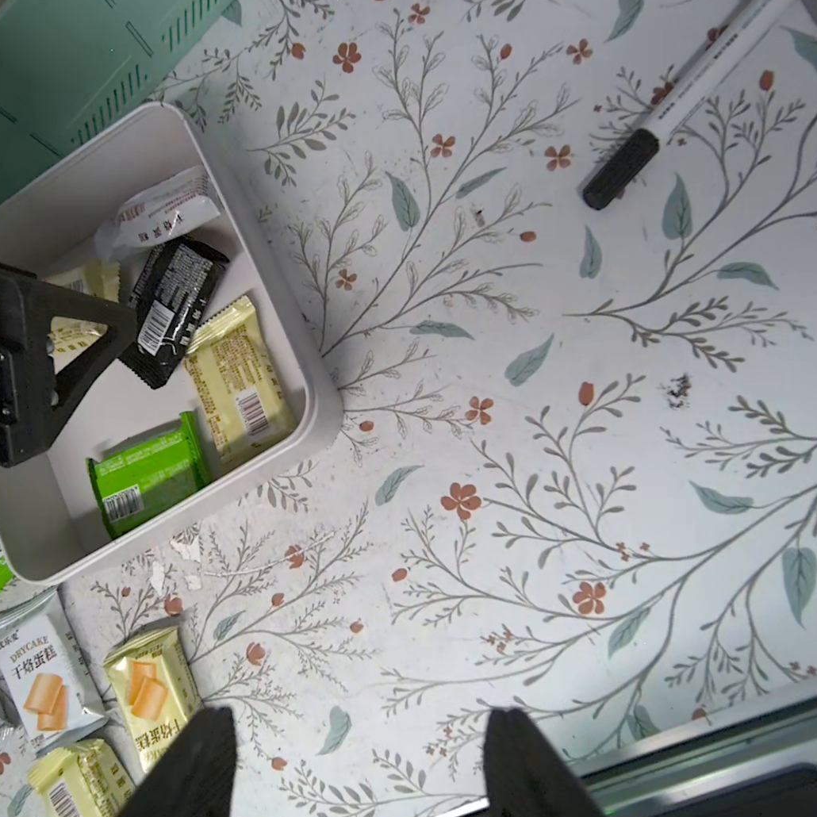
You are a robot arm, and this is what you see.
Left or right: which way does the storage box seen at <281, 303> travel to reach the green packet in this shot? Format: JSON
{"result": "left"}
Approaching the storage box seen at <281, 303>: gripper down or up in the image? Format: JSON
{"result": "up"}
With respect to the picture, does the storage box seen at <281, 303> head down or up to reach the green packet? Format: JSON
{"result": "down"}
